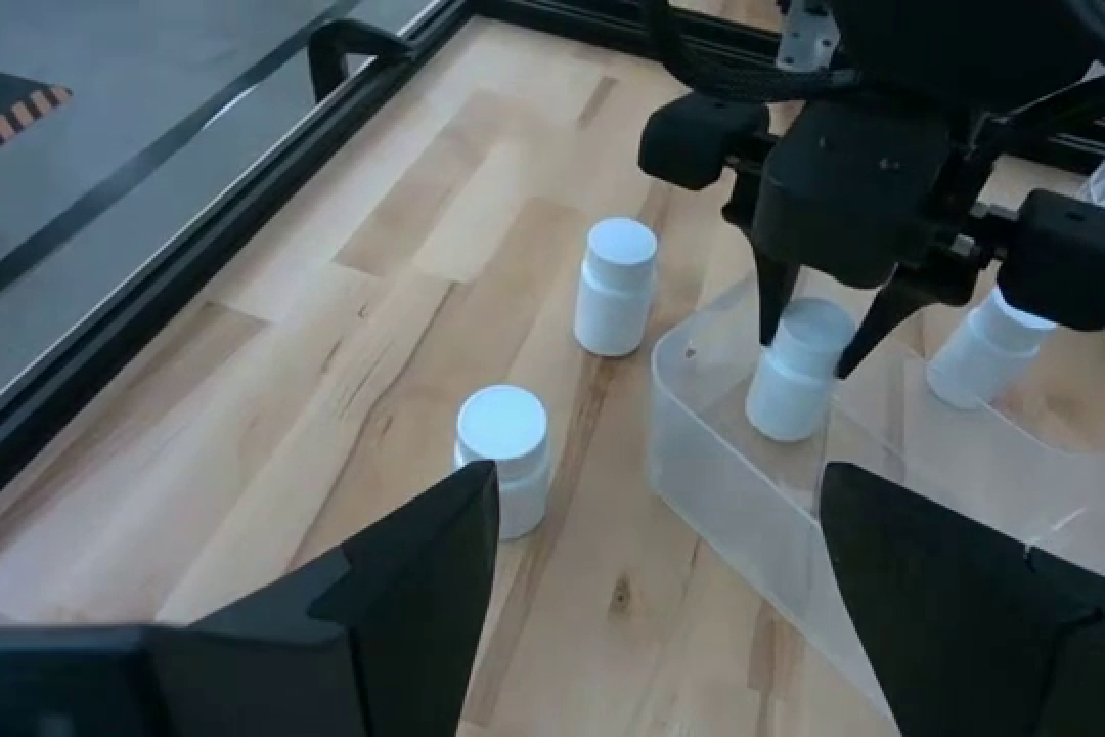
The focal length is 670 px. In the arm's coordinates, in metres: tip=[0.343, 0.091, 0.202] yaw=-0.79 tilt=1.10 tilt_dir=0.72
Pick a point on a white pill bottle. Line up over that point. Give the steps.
White pill bottle: pixel (797, 373)
Spot straight below the gripper: below the image
Error right in the image ~ 0.107 m
Error up in the image ~ 0.172 m
Image right, in the arm's axes = (cos(yaw), sin(yaw)) = (cos(-0.79), sin(-0.79)) = (0.704, -0.710)
Image up, in the arm's axes = (-sin(yaw), cos(yaw)) = (0.710, 0.704)
Move = error right * image right + error up * image up = 0.107 * (0.704, -0.710) + 0.172 * (0.710, 0.704) = (0.197, 0.045) m
Goal = tip + move = (0.343, 0.091) + (0.197, 0.045) = (0.540, 0.136) m
Distance to move = sqrt(0.197**2 + 0.045**2) = 0.202 m
Already lined up (within 0.02 m)? 0.202 >= 0.02, so no
